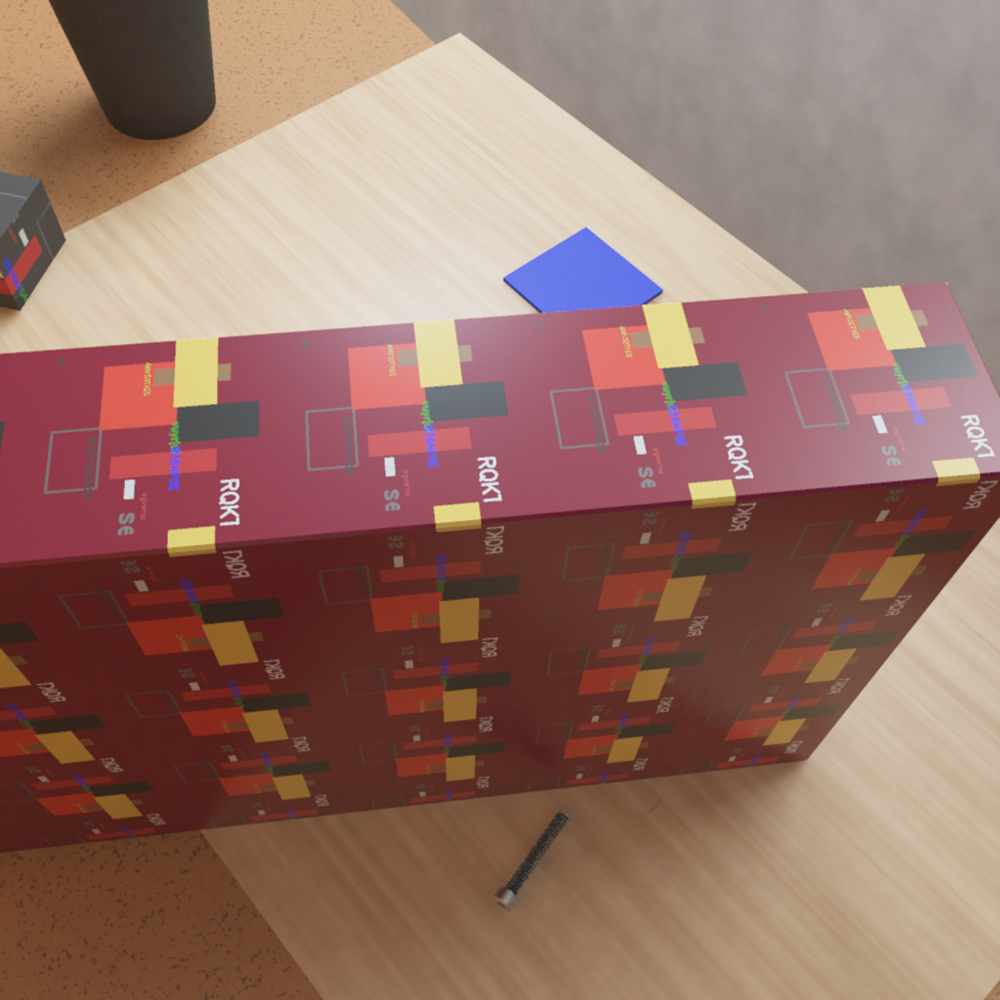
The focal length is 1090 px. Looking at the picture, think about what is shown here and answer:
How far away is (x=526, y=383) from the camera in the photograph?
24.4 cm

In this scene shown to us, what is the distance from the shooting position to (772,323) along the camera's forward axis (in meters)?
0.256

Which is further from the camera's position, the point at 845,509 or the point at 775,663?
the point at 775,663

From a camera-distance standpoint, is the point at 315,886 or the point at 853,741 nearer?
the point at 315,886

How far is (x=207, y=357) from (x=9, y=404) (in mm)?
43

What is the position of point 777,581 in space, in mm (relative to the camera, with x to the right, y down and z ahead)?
(67, 20, 265)

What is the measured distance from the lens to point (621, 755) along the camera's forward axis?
0.362m

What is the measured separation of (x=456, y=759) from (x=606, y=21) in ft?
2.616

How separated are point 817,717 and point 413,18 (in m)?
1.112

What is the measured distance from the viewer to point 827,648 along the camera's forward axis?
12.03 inches

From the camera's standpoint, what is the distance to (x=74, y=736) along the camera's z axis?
292 millimetres

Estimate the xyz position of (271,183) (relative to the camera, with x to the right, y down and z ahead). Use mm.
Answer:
(-114, -158, 545)

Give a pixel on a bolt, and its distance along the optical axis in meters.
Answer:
(530, 863), 0.366 meters

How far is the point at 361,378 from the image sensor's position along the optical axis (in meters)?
0.244

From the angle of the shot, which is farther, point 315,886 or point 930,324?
point 315,886

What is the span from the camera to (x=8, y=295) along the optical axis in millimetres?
487

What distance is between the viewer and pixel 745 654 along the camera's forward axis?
0.991ft

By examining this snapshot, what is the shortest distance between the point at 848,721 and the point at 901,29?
1.658 feet
